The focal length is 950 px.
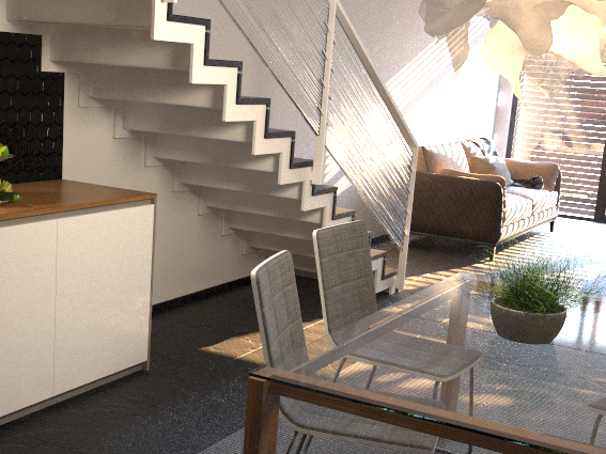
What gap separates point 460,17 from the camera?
8.71 feet

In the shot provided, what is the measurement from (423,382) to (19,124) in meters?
2.68

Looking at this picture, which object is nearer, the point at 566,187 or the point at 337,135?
the point at 337,135

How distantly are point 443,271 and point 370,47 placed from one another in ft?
6.41

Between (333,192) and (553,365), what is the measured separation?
2.92 metres

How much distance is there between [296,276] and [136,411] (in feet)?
10.1

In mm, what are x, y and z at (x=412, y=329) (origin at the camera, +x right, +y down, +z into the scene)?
(352, 334, 3083)

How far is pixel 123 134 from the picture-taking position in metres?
5.15

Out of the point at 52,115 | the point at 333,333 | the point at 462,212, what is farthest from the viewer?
the point at 462,212

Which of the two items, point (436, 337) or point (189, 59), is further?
point (189, 59)

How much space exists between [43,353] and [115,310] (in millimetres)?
493

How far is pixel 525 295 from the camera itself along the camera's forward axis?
3049mm

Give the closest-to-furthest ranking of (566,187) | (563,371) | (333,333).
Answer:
(563,371) < (333,333) < (566,187)

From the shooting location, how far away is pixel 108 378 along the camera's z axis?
4.42 metres

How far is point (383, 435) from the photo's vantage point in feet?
9.27

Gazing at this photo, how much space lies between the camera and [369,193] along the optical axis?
5.94 m

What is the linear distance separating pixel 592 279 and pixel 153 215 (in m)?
4.54

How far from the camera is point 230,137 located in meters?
4.83

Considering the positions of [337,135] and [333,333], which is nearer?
[333,333]

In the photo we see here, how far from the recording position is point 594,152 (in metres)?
11.2

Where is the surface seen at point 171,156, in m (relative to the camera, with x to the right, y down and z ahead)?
(-0.75, -0.40, 5.36)

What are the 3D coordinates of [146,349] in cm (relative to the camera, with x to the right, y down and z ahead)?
(-77, 61, 461)

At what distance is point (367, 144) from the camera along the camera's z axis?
5.80 m
